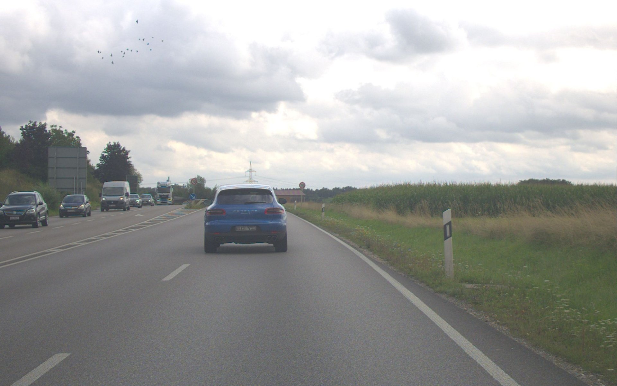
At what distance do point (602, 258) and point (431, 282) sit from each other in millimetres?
3319

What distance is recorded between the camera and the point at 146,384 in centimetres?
827

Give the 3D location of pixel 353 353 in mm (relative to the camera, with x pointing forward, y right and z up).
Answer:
(9749, 417, -1445)

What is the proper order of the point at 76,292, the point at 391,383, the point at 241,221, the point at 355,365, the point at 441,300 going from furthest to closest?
1. the point at 241,221
2. the point at 76,292
3. the point at 441,300
4. the point at 355,365
5. the point at 391,383

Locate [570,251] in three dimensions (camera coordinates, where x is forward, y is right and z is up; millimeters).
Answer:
(20972, 5035, -1175)

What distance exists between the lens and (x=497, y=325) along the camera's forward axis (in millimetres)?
11518

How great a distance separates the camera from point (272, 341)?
34.2 feet

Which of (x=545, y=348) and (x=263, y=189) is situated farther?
(x=263, y=189)

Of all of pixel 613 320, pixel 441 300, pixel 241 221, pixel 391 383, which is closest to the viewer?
pixel 391 383

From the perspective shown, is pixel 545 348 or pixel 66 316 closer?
pixel 545 348

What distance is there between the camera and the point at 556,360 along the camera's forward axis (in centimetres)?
926

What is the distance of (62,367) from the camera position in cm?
892

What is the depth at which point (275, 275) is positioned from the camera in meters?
18.0

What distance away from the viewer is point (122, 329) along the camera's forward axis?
1140cm

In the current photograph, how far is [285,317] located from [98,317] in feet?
6.96

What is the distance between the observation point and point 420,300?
13816 millimetres

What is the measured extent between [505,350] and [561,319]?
1781 mm

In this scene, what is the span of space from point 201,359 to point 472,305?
4.95 meters

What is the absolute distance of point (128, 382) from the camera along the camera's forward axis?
27.2 ft

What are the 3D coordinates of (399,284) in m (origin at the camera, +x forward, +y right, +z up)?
(16.06, 1.36, -1.39)

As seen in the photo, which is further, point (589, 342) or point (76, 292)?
point (76, 292)

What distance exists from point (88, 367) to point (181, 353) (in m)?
0.95

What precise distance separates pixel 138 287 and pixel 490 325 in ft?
21.7
